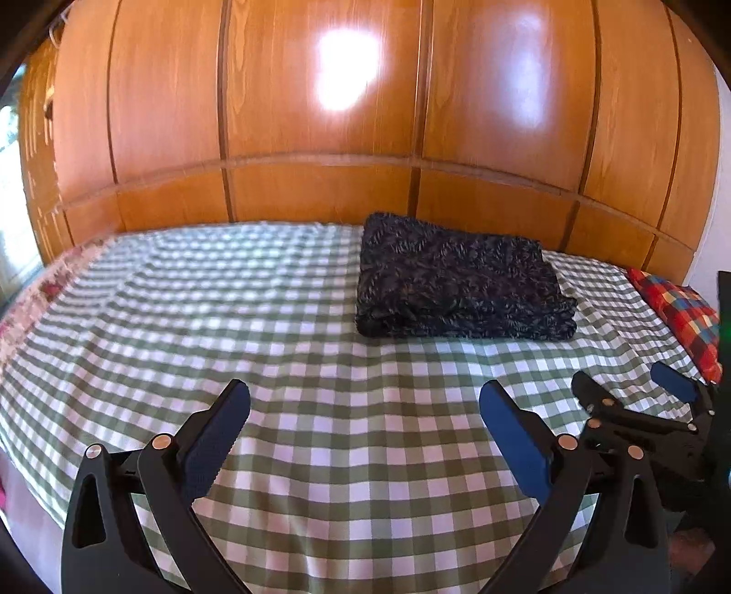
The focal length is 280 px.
Of the surface at (355,371) and the surface at (516,251), which sits deeper in the scene?

surface at (516,251)

How far away does the surface at (462,331) sit from the point where this was shot (cm)? Digits only.

28.2

Can you tell how far the surface at (247,128) is from the camera (cm)? Digits only.

43.0

Which is further off, the surface at (469,234) or the surface at (301,356)?

surface at (469,234)

What is the direct line distance between the surface at (301,356) and the surface at (462,331) (cm)? Digits only.

16.6

The surface at (500,275) is how far from the camera (cm)? Digits only.

34.2

The surface at (247,128) to the surface at (500,275), how far (cm)? Digits only.

51.8

